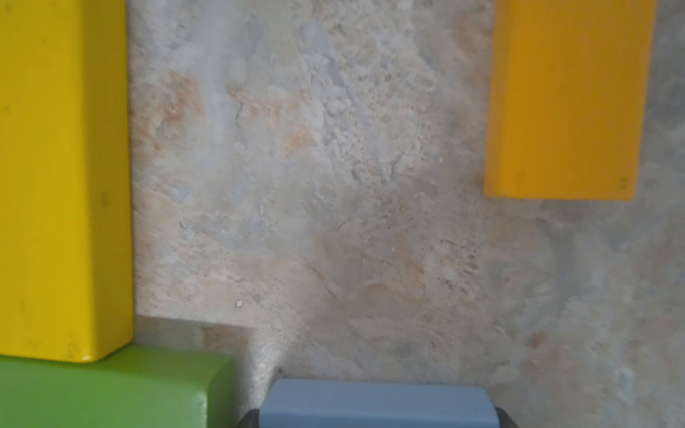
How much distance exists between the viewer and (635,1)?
0.07 metres

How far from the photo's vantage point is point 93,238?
91 mm

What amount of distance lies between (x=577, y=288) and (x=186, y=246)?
11.2cm

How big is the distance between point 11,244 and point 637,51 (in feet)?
0.51

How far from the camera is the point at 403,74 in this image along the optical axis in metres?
0.09

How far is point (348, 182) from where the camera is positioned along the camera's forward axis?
0.305ft

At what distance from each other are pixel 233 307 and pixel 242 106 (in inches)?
2.12

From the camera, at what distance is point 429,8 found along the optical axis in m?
0.09

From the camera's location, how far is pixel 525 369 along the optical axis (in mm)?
88

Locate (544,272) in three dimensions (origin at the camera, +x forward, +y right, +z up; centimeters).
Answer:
(8.6, 5.6, -1.5)

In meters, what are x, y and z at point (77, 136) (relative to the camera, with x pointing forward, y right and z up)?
(0.088, -0.064, 0.017)

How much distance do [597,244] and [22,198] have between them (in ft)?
0.49

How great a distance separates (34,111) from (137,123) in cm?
2.1

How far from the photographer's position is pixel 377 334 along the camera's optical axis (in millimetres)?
94

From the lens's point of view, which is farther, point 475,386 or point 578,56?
point 475,386

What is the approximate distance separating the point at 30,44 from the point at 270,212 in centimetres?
6.5

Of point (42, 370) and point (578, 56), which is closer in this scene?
point (578, 56)

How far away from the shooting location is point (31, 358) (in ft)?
0.31

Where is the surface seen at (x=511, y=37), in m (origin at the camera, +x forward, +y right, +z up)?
(0.072, 0.038, 0.036)

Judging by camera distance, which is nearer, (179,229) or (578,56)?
(578,56)

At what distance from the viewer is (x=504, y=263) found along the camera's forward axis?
0.09 meters
